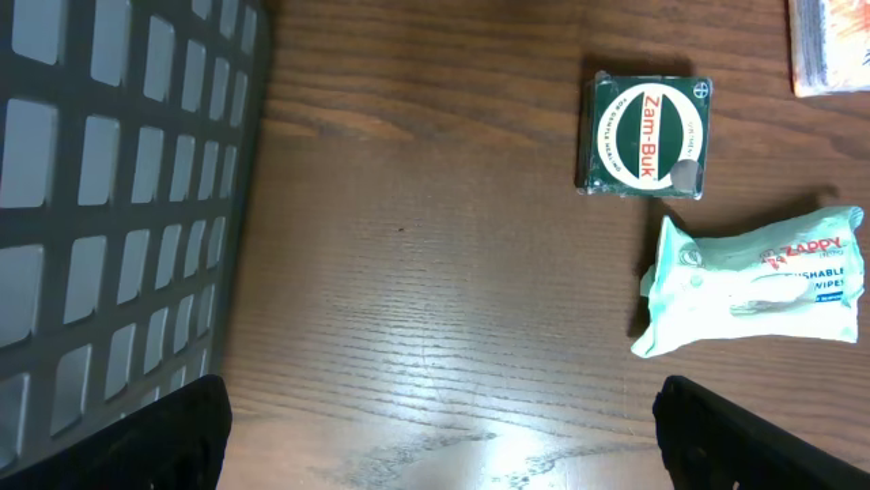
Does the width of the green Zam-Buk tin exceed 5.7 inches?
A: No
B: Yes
A

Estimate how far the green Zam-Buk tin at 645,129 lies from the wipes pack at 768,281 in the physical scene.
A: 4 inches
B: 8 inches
A

